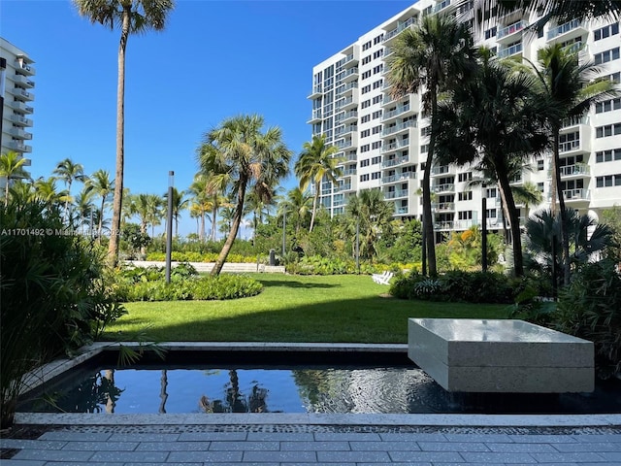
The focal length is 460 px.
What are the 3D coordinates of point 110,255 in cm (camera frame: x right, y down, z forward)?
(-648, 74, 1502)

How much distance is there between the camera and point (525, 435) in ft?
12.9

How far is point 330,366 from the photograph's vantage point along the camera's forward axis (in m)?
6.96

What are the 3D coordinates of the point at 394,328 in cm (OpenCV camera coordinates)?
(173, 197, 956)

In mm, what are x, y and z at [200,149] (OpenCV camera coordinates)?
(-4229, -3186, 17844)

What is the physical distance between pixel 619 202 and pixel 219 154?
119 feet

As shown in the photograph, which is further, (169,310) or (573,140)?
(573,140)

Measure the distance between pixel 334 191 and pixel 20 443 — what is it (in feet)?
246

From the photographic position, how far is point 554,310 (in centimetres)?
732

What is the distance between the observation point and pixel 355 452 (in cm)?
346

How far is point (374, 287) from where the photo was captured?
2050 centimetres

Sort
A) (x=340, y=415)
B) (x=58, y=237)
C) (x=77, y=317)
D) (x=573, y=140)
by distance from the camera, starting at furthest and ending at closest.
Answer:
1. (x=573, y=140)
2. (x=77, y=317)
3. (x=58, y=237)
4. (x=340, y=415)

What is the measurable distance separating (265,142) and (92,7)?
325 inches

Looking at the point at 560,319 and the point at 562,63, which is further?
the point at 562,63

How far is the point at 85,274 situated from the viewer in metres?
6.54

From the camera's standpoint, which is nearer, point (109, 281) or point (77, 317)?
point (77, 317)

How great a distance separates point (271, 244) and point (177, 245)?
8551mm

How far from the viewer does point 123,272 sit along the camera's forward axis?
16.2 metres

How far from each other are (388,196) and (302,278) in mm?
39211

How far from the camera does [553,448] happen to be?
365 cm

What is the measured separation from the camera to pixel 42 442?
11.8 ft

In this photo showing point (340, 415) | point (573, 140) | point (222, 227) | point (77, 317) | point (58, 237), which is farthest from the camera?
point (222, 227)

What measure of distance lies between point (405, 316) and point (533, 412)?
19.8ft
